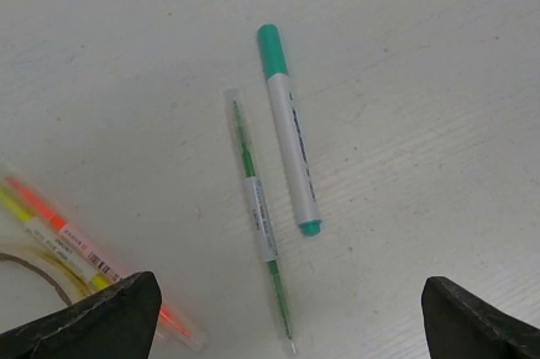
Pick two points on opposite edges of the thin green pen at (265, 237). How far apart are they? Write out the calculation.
True size ~ 15.6 cm
Endpoints: (230, 90), (293, 351)
Size in pixels = sqrt((293 - 230)**2 + (351 - 90)**2) = 268 px
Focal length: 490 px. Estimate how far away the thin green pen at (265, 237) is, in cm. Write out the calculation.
Distance = focal length * true size / size in pixels = 490 * 15.6 / 268 = 28.5 cm
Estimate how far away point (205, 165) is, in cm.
28.0
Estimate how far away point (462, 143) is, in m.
0.285
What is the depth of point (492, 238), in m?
0.282
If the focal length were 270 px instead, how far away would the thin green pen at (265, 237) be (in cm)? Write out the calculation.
Distance = focal length * true size / size in pixels = 270 * 15.6 / 268 = 15.7 cm
